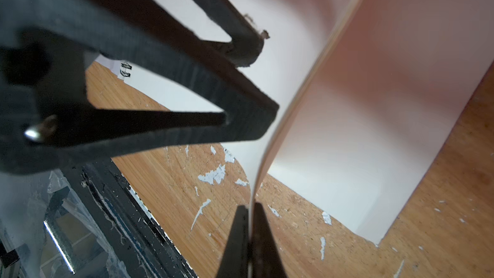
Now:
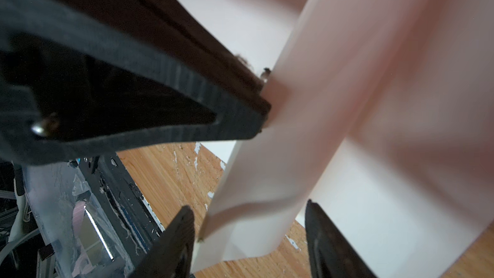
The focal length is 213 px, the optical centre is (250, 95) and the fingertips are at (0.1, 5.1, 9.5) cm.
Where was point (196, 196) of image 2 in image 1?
[186, 180]
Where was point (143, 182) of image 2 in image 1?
[131, 172]
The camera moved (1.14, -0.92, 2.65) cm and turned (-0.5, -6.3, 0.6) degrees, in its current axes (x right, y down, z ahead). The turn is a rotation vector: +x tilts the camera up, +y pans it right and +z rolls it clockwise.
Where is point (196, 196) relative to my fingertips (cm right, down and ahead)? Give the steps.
Same point in image 1: (186, 180)
Lens distortion: small
Without the rotation = (186, 180) rotated by (0.5, 6.3, -0.6) degrees = (212, 176)
Parallax in y = 176 − 196 = -20 px
Pixels from centre = 176 − 95 = 81 px
Depth = (focal length × move down − pixels from centre × move ahead) / parallax = (213 × (-0.92) − 81 × 2.65) / (-20) = (-195.96 − 214.65) / (-20) = -410.61 / (-20) = 20.5 cm
Right of the camera ≈ -5.2 cm
Down from the camera ≈ 9.1 cm
From the fingertips = (right, down, depth) − fingertips = (-5.2, 9.1, 20.5) − (0.1, 5.1, 9.5) = (-5.3, 4.0, 11.0) cm
Between the fingers? no
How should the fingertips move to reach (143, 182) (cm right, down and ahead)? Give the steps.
Same point in image 1: (131, 172)
Lens distortion: small
Without the rotation = (131, 172) rotated by (0.5, 6.3, -0.6) degrees = (161, 167)
Parallax in x = 161 − 143 = 18 px
Pixels from centre = 161 − 250 = -89 px
Depth = (focal length × move right − pixels from centre × move ahead) / parallax = (213 × 1.14 − (-89) × 2.65) / 18 = (242.82 − (-235.85)) / 18 = 478.67 / 18 = 26.6 cm
Right of the camera ≈ -13.4 cm
Down from the camera ≈ 10.2 cm
From the fingertips = (right, down, depth) − fingertips = (-13.4, 10.2, 26.6) − (0.1, 5.1, 9.5) = (-13.5, 5.1, 17.1) cm
Between the fingers? no
